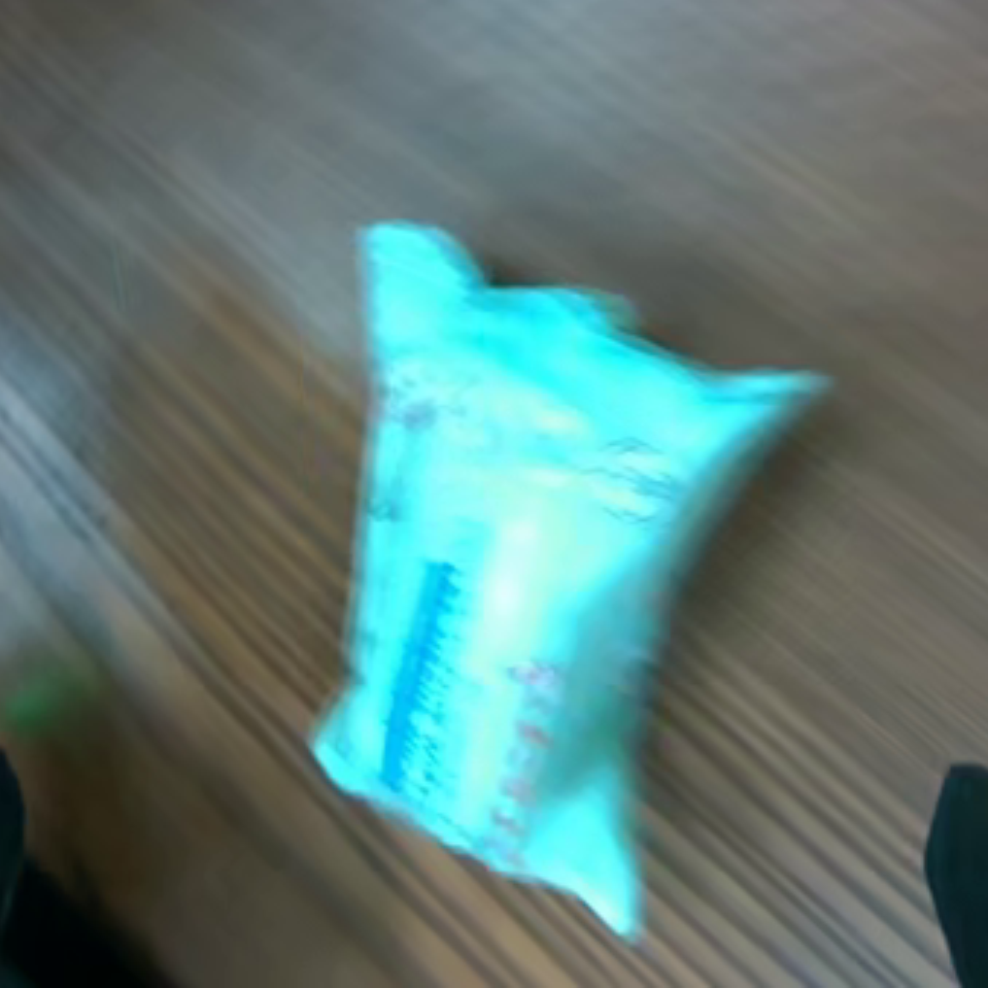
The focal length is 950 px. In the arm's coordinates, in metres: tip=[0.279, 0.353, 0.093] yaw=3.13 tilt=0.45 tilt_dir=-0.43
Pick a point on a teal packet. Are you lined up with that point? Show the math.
Teal packet: pixel (563, 447)
Going straight down, the gripper lands at: (645, 576)
Error right in the picture ≈ -0.014 m
Error up in the picture ≈ 0.021 m
Picture right, in the arm's axes = (cos(yaw), sin(yaw)) = (cos(3.13), sin(3.13)) = (-1.000, 0.012)
Picture up, in the arm's axes = (-sin(yaw), cos(yaw)) = (-0.012, -1.000)
Move = error right × picture right + error up × picture up = -0.014 × (-1.000, 0.012) + 0.021 × (-0.012, -1.000) = (0.014, -0.021) m
Goal = tip + move = (0.279, 0.353) + (0.014, -0.021) = (0.293, 0.332) m
Distance to move = √(0.014² + (-0.021)²) = 0.025 m
Lined up (within 0.02 m)? 0.025 ≥ 0.02, so no
